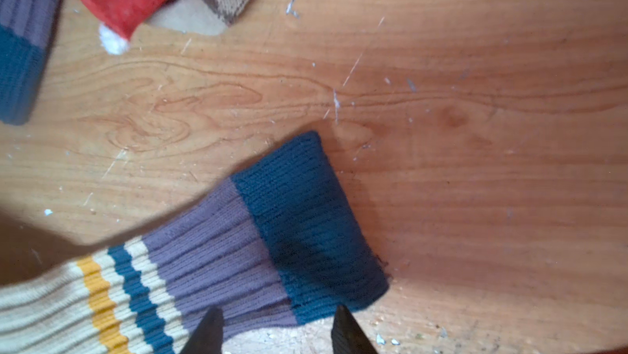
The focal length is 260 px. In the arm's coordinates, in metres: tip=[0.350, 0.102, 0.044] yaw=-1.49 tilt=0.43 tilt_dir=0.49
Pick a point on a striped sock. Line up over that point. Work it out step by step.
Striped sock: at (266, 253)
Where the gripper would land: (290, 286)
Error right in the picture ≈ -0.011 m
Error up in the picture ≈ 0.013 m
Picture right, in the arm's axes = (cos(yaw), sin(yaw)) = (cos(-1.49), sin(-1.49)) = (0.081, -0.997)
Picture up, in the arm's axes = (-sin(yaw), cos(yaw)) = (0.997, 0.081)
Move = error right × picture right + error up × picture up = -0.011 × (0.081, -0.997) + 0.013 × (0.997, 0.081) = (0.012, 0.012) m
New position = tip + move = (0.350, 0.102) + (0.012, 0.012) = (0.362, 0.114) m
Distance to move = √(0.012² + 0.012²) = 0.017 m
Lined up already (within 0.02 m)? 0.017 < 0.02, so yes
